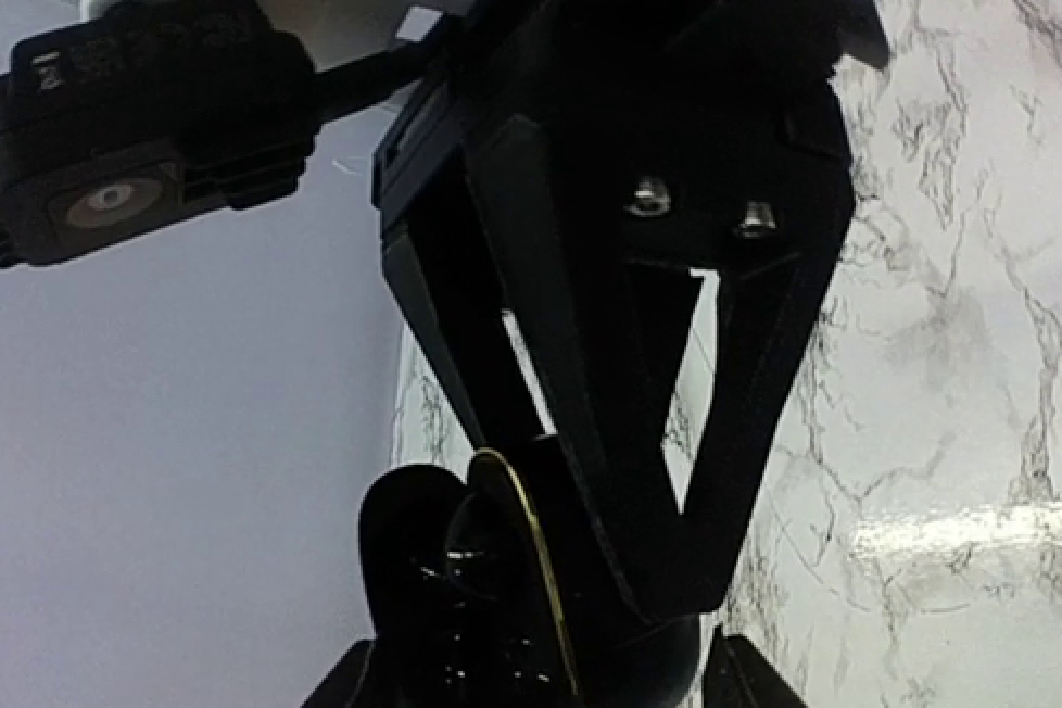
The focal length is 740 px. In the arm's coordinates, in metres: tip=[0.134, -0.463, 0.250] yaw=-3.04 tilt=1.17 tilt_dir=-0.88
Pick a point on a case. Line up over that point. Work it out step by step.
Case: at (487, 626)
Going straight down, the gripper lands at: (587, 672)
Offset right in the image ≈ -0.022 m
Offset up in the image ≈ 0.006 m
Image right, in the arm's axes = (cos(yaw), sin(yaw)) = (cos(-3.04), sin(-3.04)) = (-0.995, -0.101)
Image up, in the arm's axes = (-sin(yaw), cos(yaw)) = (0.101, -0.995)
Move = offset right · image right + offset up · image up = -0.022 · (-0.995, -0.101) + 0.006 · (0.101, -0.995) = (0.022, -0.004) m
Goal = tip + move = (0.134, -0.463) + (0.022, -0.004) = (0.156, -0.467) m
Length of the move = √(0.022² + (-0.004)²) = 0.022 m
Already lined up (within 0.02 m)? 0.022 ≥ 0.02, so no
